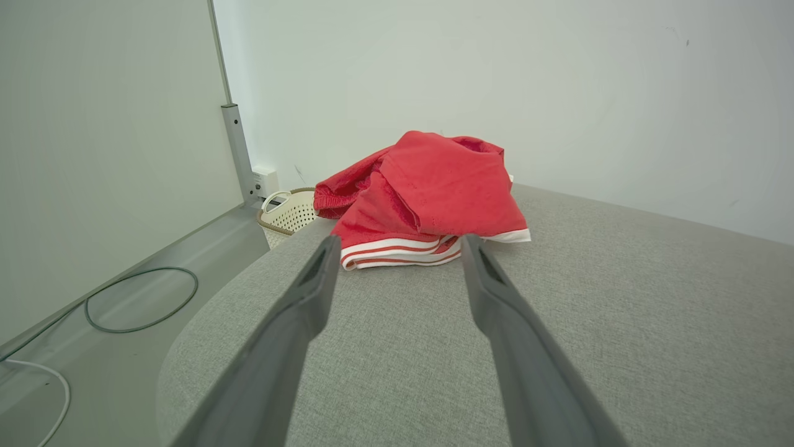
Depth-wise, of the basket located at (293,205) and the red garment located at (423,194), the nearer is the red garment.
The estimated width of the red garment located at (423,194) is 16.5 centimeters.
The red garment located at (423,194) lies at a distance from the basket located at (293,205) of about 67.7 centimeters.
